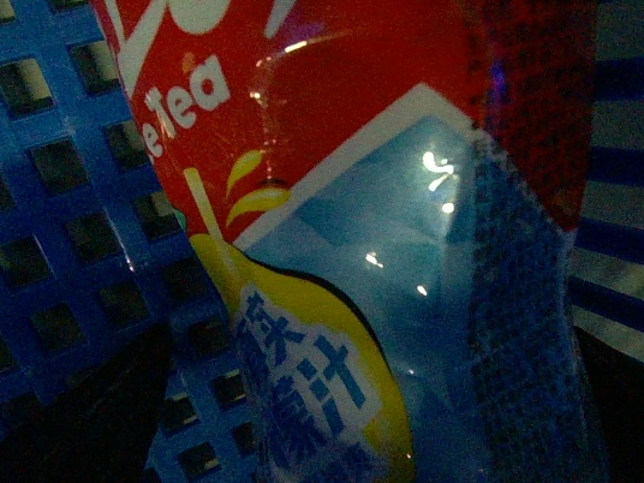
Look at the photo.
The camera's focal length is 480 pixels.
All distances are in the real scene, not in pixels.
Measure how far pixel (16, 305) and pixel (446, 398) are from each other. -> approx. 8.3 cm
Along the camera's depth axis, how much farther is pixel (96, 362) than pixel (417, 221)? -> approx. 4.6 cm
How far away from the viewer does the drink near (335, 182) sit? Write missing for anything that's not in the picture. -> approx. 5.6 cm
